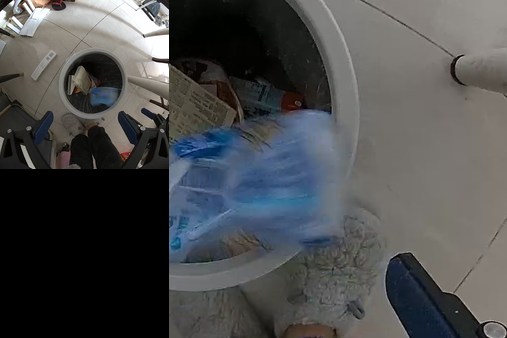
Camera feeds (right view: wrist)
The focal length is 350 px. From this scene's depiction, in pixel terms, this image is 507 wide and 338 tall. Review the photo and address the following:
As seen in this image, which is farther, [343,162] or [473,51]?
[473,51]

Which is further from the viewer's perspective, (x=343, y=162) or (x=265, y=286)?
(x=265, y=286)

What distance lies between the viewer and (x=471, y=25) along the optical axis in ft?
1.352

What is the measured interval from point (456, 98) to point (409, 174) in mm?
117

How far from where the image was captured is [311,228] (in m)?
0.190

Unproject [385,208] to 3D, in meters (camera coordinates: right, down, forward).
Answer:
(0.066, 0.052, 0.468)

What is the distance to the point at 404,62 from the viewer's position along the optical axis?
1.385ft

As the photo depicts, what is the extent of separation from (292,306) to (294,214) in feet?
0.921

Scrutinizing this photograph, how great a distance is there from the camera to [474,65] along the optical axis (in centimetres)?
36.7

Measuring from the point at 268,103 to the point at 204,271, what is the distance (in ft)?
0.626

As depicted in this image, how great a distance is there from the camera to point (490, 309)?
1.705 feet

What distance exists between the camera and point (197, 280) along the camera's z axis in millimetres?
205

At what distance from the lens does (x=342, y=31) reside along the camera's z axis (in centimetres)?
41.1

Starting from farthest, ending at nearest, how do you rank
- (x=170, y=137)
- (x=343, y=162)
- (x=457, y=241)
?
(x=457, y=241), (x=170, y=137), (x=343, y=162)

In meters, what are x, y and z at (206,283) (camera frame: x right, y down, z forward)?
(-0.081, 0.075, 0.204)

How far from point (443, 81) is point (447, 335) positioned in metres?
0.396

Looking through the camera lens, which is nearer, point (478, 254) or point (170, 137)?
point (170, 137)

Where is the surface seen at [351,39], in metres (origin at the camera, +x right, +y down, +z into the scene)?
(0.023, -0.158, 0.413)

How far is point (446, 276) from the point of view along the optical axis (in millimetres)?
498

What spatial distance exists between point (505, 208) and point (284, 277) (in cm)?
34.0

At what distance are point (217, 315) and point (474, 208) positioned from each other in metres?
0.388

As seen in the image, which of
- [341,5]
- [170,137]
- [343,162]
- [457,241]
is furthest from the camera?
[457,241]

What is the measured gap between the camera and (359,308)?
1.407 feet
